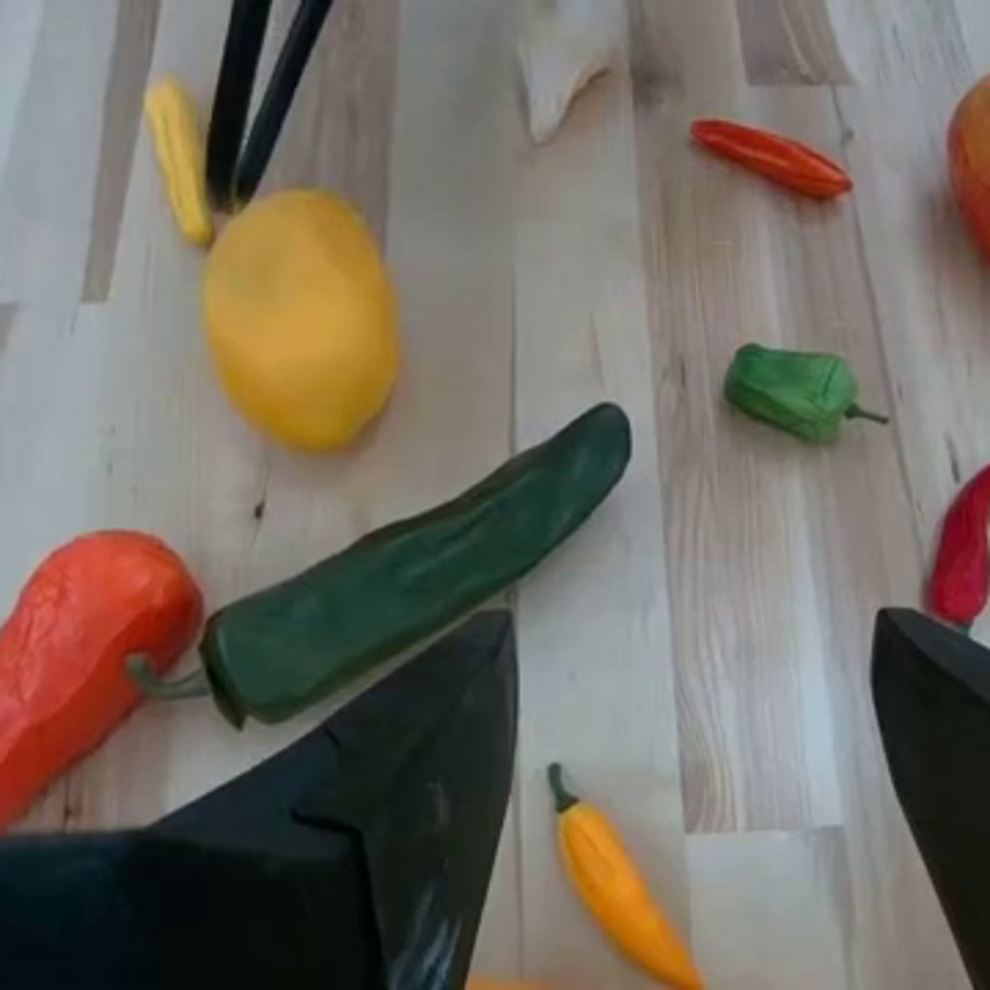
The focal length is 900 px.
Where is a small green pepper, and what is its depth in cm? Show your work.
Pixel: (787, 386)
Opposite edges: (802, 434), (812, 353)
Size in pixels = sqrt((812 - 802)**2 + (434 - 353)**2) = 82 px
Actual size ~ 2.5 cm
Depth = focal length * actual size / size in pixels = 900 * 2.5 / 82 = 27.4 cm
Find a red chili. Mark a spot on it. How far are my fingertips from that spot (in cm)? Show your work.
Where the fingertips would meet: pixel (700, 652), depth ~ 10.9 cm
Red chili: pixel (757, 149), depth ~ 31.3 cm
Forward = object depth - fingertip depth = 31.3 - 10.9 = 20.4 cm
Right of the fingertips ~ 4.0 cm
Down from the fingertips ~ -14.1 cm
Total distance = sqrt(forward**2 + right**2 + down**2) = sqrt(20.4**2 + 4.0**2 + (-14.1)**2) = 25.1 cm
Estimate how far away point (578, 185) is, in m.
0.314
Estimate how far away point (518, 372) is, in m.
0.287
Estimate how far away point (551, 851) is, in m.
0.236
